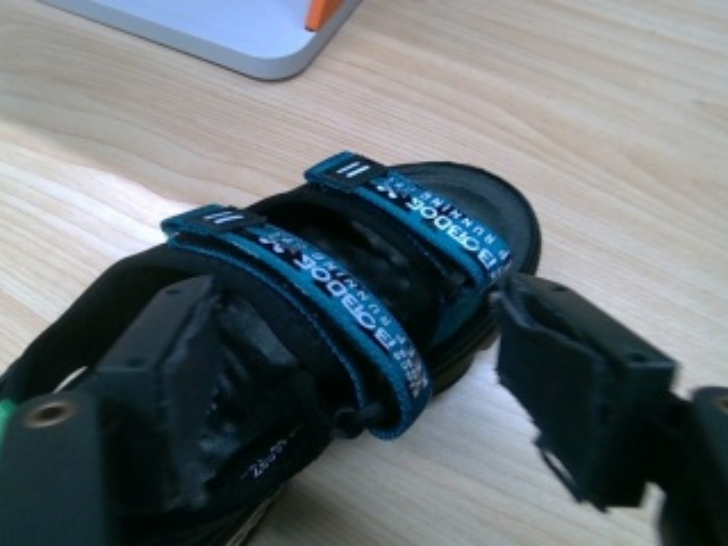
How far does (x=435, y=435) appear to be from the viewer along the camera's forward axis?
0.572ft

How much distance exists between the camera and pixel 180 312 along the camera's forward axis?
8.0 centimetres

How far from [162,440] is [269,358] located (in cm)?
3.9

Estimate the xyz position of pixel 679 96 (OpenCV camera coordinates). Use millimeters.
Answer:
(163, -92, 272)

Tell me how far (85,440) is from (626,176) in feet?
0.827

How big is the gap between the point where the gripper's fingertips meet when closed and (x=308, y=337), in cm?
1.6

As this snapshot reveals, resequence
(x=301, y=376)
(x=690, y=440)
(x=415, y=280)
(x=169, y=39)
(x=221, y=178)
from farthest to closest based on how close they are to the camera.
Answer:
(x=169, y=39) > (x=221, y=178) > (x=415, y=280) > (x=301, y=376) > (x=690, y=440)

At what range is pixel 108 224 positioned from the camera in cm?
20.2

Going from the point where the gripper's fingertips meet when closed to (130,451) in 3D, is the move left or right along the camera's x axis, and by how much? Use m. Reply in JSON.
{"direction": "left", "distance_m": 0.030}

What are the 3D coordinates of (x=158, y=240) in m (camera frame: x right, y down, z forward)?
(-0.087, -0.014, 0.200)

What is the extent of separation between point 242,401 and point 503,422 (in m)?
0.112

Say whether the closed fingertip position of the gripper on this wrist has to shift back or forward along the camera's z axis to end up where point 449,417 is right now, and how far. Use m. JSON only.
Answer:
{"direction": "forward", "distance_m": 0.066}

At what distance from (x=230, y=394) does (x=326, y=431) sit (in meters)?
0.023

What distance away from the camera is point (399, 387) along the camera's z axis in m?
0.121

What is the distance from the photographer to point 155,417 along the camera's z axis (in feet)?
0.208

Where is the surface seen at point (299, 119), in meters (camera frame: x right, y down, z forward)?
(-0.032, -0.075, 0.241)

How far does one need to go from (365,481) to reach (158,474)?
111mm

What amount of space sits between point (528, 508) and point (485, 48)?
0.753 ft

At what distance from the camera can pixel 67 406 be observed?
57 millimetres

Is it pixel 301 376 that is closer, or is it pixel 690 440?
pixel 690 440

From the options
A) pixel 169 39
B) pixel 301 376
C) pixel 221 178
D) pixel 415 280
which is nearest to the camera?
pixel 301 376

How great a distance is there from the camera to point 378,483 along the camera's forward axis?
0.165m

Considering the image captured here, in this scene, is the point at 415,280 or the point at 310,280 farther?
the point at 415,280

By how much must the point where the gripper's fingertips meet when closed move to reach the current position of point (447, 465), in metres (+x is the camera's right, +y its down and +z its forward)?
(0.030, 0.059, 0.057)

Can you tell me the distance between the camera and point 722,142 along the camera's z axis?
0.259m

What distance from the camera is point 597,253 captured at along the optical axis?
219mm

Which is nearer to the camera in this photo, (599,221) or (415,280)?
(415,280)
